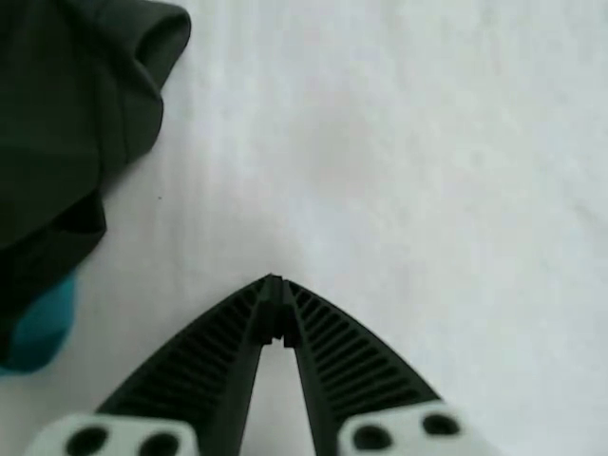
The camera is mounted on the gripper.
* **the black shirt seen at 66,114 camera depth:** 0.103 m
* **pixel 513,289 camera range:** 0.123 m
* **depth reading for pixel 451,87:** 0.117 m
